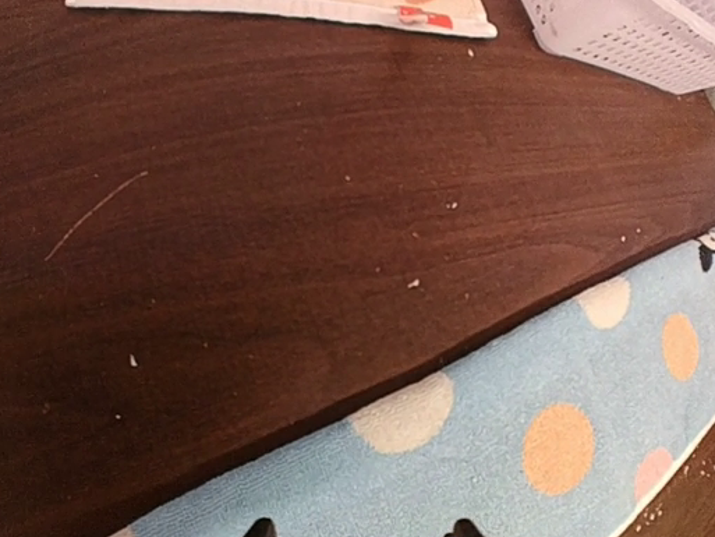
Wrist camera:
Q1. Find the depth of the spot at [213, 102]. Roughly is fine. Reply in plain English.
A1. It's 8in away.

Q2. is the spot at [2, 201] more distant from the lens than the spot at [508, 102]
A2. Nope.

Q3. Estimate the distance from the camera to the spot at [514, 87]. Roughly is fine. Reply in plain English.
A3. I'd say 11in.

